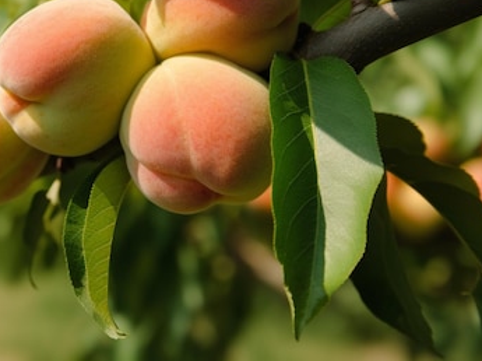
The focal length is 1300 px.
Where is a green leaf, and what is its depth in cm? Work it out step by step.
Location: (320, 177)
Opposite edges: (298, 333), (323, 59)
Span in the image = √((323 − 298)² + (333 − 59)²) = 275 px
True span ≈ 10.8 cm
Depth = focal length × true span ÷ span in the image = 1300 × 10.8 ÷ 275 = 51.1 cm
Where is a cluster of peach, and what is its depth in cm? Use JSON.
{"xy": [53, 111], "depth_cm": 57.6}
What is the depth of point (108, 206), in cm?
57.2
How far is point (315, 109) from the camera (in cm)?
52.6
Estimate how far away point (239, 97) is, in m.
0.55
